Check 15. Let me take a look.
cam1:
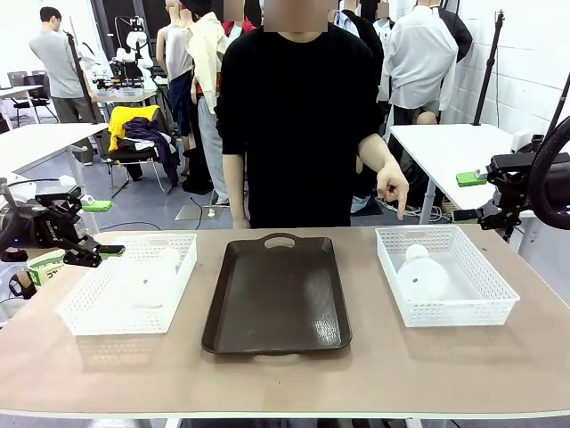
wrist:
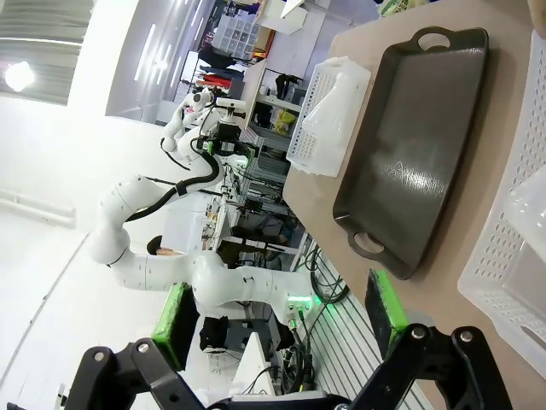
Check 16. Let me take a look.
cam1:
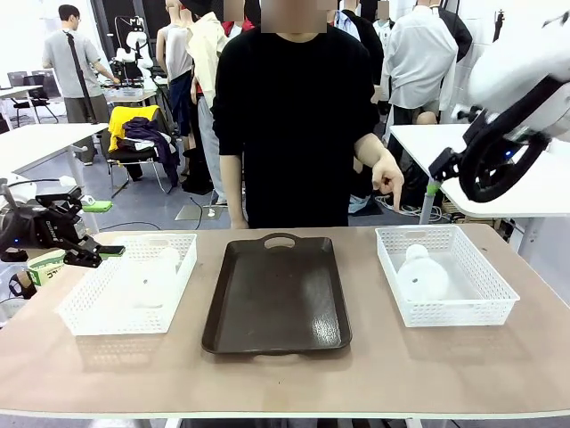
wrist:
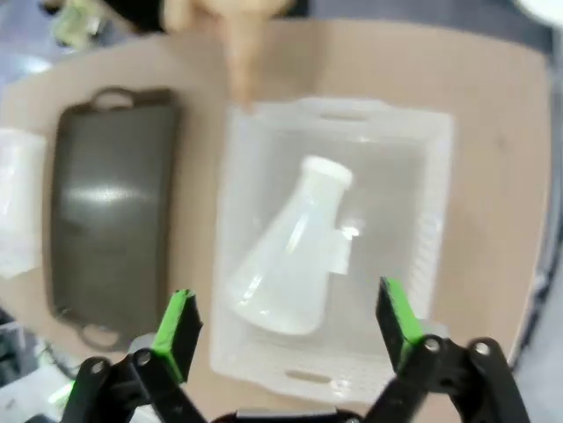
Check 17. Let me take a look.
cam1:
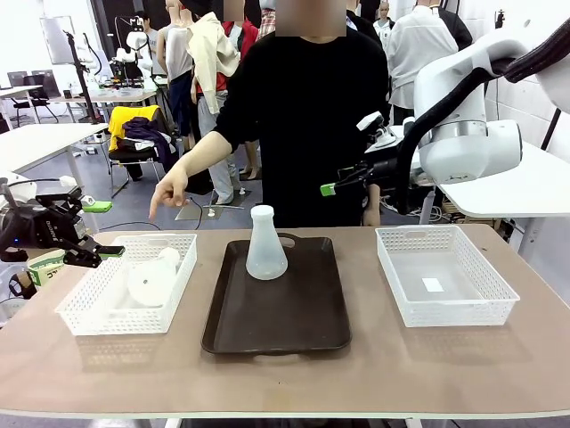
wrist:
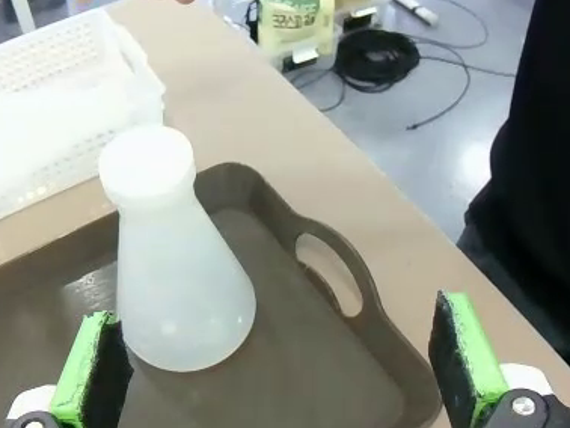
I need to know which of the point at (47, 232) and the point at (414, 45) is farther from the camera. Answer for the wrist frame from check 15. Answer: The point at (47, 232) sits farther back.
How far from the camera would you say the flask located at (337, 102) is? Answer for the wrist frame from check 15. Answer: Maybe 68 cm.
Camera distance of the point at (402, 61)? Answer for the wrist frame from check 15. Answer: Depth: 53 cm.
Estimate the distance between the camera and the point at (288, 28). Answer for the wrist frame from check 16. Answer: The point at (288, 28) sits about 36 cm away.
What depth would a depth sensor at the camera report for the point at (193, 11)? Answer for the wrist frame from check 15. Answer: About 393 cm.
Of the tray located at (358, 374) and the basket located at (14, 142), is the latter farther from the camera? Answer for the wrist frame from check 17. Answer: Yes
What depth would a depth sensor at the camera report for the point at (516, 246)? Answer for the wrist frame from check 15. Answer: Its depth is about 25 cm.
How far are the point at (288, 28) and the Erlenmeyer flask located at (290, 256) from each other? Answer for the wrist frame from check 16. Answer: 29 cm or so.
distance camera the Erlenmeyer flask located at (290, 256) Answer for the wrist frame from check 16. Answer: Around 31 cm.
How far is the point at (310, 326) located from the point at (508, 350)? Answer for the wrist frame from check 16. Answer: Close to 26 cm.
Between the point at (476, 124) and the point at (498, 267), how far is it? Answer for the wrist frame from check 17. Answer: Approximately 139 cm.
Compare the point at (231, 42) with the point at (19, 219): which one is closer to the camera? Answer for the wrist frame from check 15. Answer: That would be the point at (19, 219).
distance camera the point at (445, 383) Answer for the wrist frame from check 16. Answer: The camera is 9 cm from the point at (445, 383).
